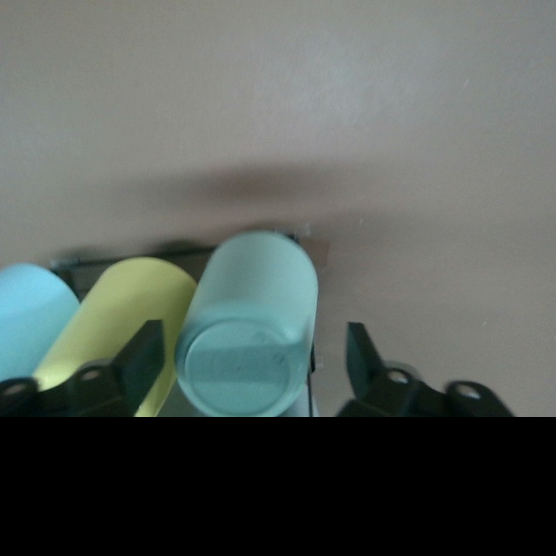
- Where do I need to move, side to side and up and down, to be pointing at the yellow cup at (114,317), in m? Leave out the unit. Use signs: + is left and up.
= (+0.074, +0.004)
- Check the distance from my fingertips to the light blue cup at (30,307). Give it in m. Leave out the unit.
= 0.143
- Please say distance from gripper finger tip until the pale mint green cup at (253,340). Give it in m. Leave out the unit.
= 0.022
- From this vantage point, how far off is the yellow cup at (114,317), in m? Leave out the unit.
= 0.171
